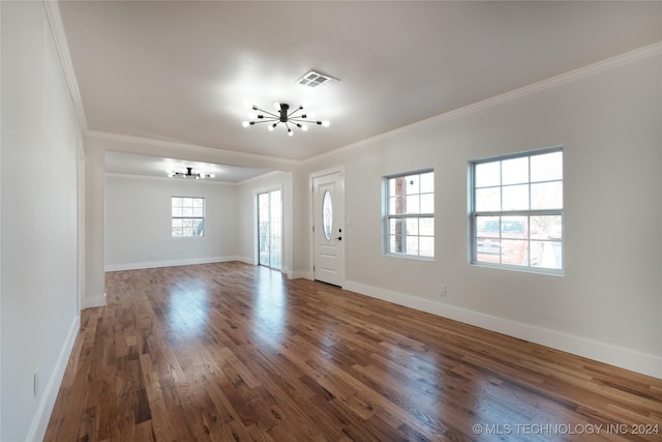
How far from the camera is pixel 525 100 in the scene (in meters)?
3.03

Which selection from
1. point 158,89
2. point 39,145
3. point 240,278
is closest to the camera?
point 39,145

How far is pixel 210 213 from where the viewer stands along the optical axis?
29.6 ft

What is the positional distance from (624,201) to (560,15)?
1.60m

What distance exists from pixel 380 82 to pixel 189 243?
7676 millimetres

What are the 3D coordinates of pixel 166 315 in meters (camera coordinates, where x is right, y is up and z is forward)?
(-2.18, -1.25, 3.95)

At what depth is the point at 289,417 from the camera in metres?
1.86

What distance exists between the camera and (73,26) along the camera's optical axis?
2.05 metres

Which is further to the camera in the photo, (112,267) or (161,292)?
(112,267)

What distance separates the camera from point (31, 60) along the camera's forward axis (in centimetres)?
158

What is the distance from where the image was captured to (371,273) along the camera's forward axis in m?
4.79

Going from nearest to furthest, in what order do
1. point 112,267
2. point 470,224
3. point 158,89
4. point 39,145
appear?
point 39,145 → point 158,89 → point 470,224 → point 112,267

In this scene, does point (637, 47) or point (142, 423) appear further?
point (637, 47)

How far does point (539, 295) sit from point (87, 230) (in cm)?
578

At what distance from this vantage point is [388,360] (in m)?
2.58

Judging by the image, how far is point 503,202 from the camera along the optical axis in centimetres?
334

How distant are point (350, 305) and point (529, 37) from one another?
3.51 m

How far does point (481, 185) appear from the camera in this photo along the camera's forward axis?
11.6 feet

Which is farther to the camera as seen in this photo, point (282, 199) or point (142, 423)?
point (282, 199)

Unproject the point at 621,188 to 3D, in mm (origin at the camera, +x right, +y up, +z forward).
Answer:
(2435, 269, 2502)

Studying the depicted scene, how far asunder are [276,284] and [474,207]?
12.6 ft

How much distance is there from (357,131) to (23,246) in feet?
12.5

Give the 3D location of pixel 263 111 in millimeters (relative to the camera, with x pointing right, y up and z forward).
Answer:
(-800, 1295, 3521)
